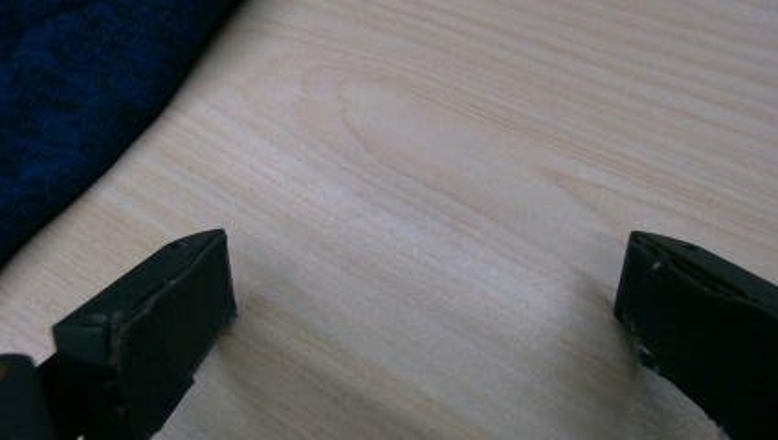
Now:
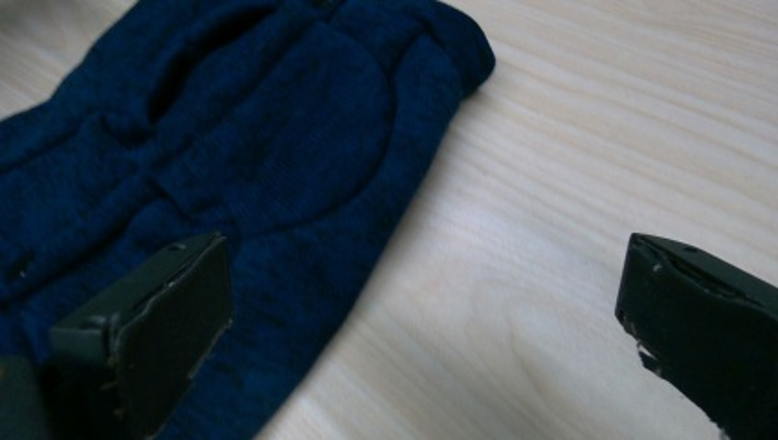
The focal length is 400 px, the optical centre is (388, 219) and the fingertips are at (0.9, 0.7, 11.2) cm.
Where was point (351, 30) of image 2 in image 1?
out of view
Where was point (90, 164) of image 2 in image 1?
out of view
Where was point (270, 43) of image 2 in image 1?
out of view
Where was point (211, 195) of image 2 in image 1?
out of view
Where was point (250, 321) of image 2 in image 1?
[30, 106]
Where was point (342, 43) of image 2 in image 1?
out of view
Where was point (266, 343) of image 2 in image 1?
[53, 131]
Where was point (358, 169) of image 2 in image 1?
out of view
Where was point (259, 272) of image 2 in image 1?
[38, 50]
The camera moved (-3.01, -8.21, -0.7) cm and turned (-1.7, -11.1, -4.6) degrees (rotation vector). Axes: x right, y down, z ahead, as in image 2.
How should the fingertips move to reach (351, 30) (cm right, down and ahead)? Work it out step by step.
Same point in image 1: out of view, so can't triangulate
Estimated depth ≈ 17.7 cm
Right of the camera = (x − centre x) × depth ÷ focal length = (351 − 388) × 17.7 ÷ 400 = -1.6 cm
Down from the camera = (y − centre y) × depth ÷ focal length = (30 − 219) × 17.7 ÷ 400 = -8.4 cm
From the fingertips = (right, down, depth) − fingertips = (-1.6, -8.4, 17.7) − (0.9, 0.7, 11.2) = (-2.5, -9.1, 6.5) cm
Between the fingers? no
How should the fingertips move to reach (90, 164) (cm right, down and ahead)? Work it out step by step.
Same point in image 1: out of view, so can't triangulate
Estimated depth ≈ 17.3 cm
Right of the camera = (x − centre x) × depth ÷ focal length = (90 − 388) × 17.3 ÷ 400 = -12.9 cm
Down from the camera = (y − centre y) × depth ÷ focal length = (164 − 219) × 17.3 ÷ 400 = -2.4 cm
From the fingertips = (right, down, depth) − fingertips = (-12.9, -2.4, 17.3) − (0.9, 0.7, 11.2) = (-13.8, -3.1, 6.1) cm
Between the fingers? no
